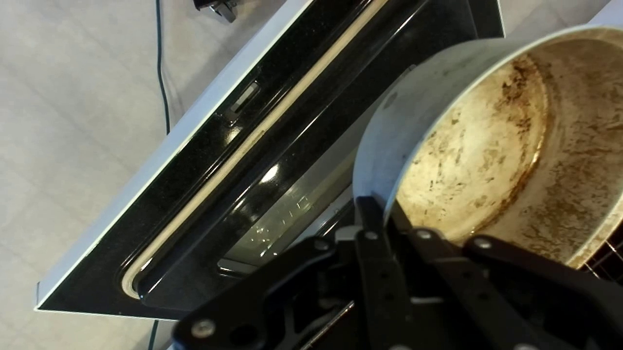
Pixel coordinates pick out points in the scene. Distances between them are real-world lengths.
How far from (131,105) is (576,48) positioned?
3.579 feet

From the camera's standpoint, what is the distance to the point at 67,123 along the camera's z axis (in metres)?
1.043

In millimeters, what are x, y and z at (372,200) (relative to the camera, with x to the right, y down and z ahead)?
(26, 10, 160)

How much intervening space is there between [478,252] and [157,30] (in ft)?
3.532

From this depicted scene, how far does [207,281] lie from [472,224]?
405 millimetres

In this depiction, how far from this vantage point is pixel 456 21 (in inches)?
16.91

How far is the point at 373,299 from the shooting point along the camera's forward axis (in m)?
0.088

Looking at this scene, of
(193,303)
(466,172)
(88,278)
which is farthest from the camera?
(193,303)

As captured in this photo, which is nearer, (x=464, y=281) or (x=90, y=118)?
(x=464, y=281)

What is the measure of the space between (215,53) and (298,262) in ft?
3.258

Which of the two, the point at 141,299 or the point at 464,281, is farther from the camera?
the point at 141,299

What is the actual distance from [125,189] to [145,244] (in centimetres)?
7.9

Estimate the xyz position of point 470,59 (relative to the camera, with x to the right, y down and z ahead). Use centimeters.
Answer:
(6.3, -4.8, 14.3)

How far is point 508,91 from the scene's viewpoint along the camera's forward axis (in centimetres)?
20.4

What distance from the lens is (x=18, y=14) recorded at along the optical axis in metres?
0.966

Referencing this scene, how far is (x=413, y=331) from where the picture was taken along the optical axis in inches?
2.95

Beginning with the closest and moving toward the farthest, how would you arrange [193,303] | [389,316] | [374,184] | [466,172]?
1. [389,316]
2. [374,184]
3. [466,172]
4. [193,303]

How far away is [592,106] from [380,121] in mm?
119

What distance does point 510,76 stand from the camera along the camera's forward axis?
19.7cm

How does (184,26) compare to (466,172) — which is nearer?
(466,172)

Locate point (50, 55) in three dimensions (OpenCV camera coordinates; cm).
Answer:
(-73.1, -34.0, 99.4)

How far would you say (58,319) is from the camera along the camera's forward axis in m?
1.200

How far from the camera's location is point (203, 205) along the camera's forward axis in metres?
0.462
